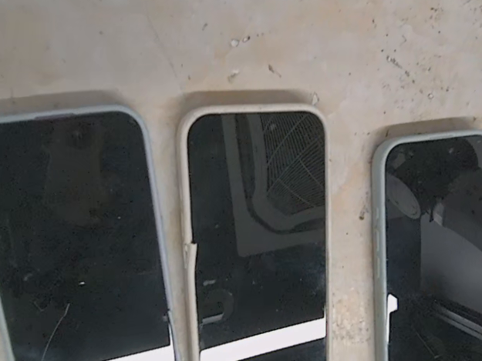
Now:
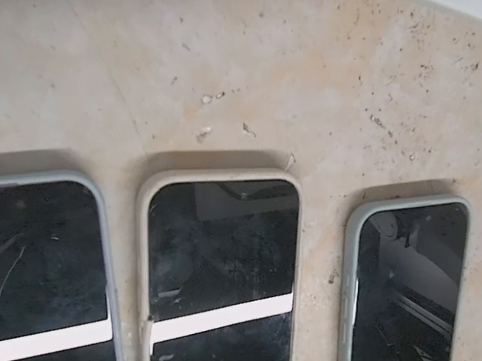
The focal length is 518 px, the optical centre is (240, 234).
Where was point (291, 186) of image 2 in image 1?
[317, 121]
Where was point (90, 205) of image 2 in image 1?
[136, 134]
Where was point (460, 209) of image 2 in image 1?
out of view
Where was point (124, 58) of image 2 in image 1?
[160, 7]
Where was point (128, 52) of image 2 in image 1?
[163, 2]
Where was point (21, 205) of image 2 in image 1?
[77, 136]
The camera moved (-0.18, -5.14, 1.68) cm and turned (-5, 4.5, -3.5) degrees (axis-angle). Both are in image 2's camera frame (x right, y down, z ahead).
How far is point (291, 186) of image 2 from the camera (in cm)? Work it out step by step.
Match in image 1: (317, 121)
Lens distortion: small, but non-square pixels can throw off triangulation
Depth by eye ≈ 22.7 cm
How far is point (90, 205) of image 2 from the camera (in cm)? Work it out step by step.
Match in image 1: (136, 134)
Lens distortion: small, but non-square pixels can throw off triangulation
Depth by eye ≈ 19.6 cm
